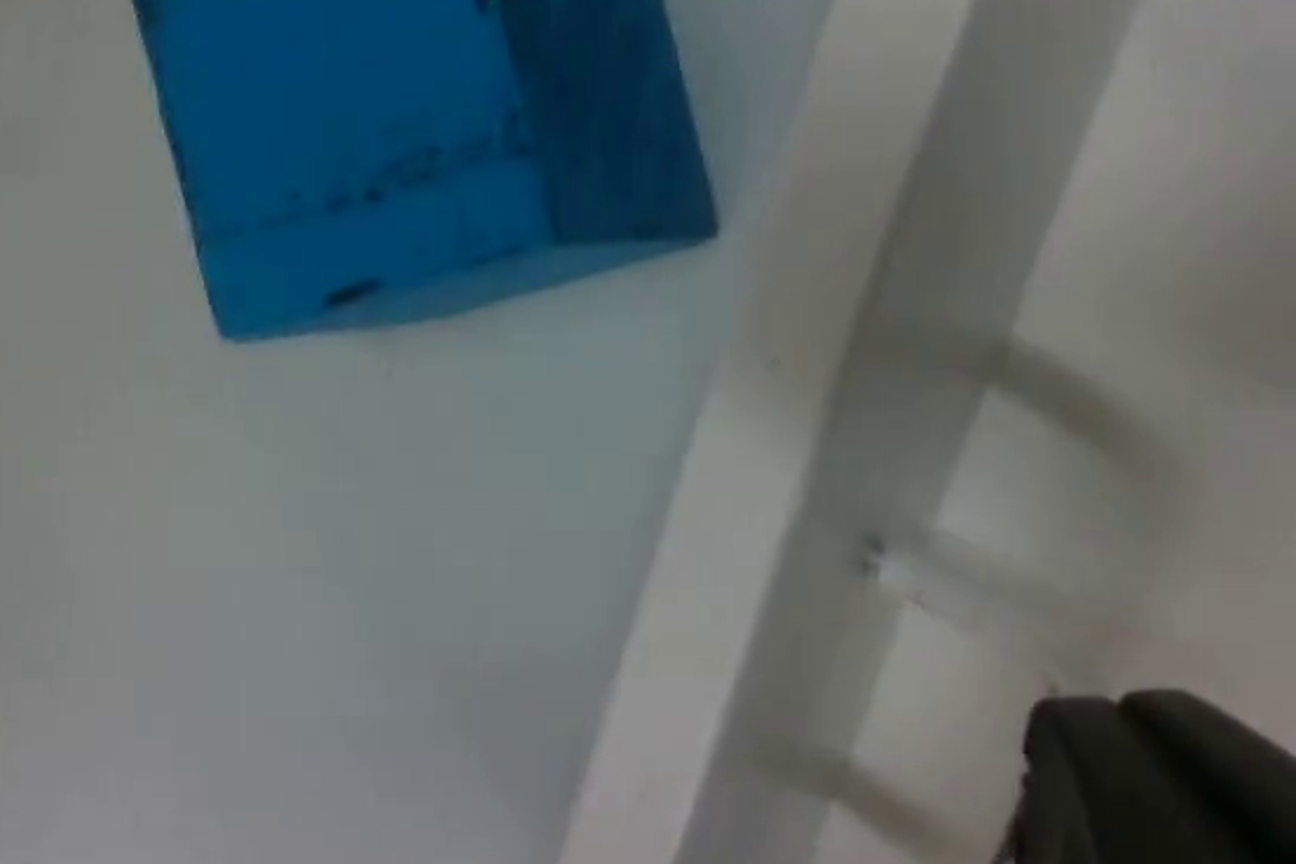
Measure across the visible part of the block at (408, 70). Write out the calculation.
Physical span ~ 7.0 cm
Edge pixels: (165, 132), (664, 5)
Span in pixels = sqrt((664 - 165)**2 + (132 - 5)**2) = 515 px
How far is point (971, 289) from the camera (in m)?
0.166
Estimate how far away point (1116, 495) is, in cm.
17.5
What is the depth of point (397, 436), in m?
0.241
